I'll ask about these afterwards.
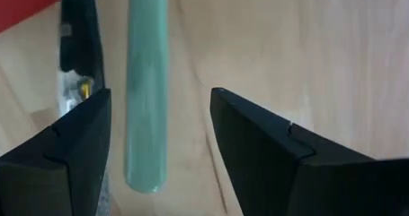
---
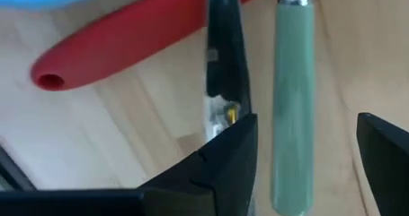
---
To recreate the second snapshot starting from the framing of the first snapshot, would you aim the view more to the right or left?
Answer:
left
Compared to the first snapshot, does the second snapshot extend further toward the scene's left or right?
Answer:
left
